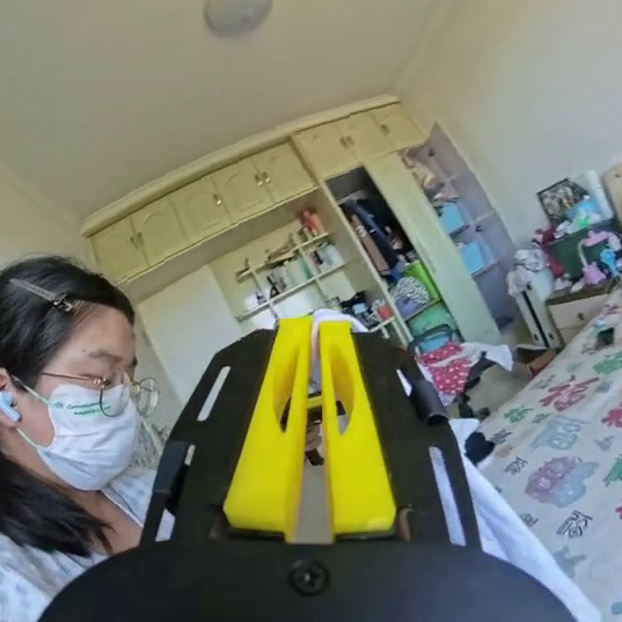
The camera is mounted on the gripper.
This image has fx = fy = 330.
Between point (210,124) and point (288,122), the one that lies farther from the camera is point (288,122).
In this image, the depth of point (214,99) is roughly 213 cm.
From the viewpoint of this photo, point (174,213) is 267 cm away.
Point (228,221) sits 272 cm from the camera.
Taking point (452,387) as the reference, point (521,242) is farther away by 108 cm.
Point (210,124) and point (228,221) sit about 84 cm from each other.
